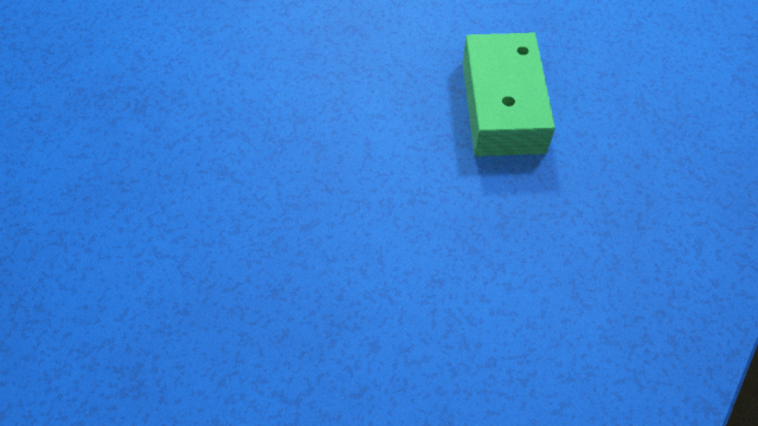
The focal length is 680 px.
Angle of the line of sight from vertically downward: 31 degrees
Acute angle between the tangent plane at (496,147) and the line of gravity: 0 degrees
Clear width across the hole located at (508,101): 0.3 inches
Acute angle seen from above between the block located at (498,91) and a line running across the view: 88 degrees
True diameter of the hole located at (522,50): 0.3 inches
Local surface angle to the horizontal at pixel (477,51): 0 degrees
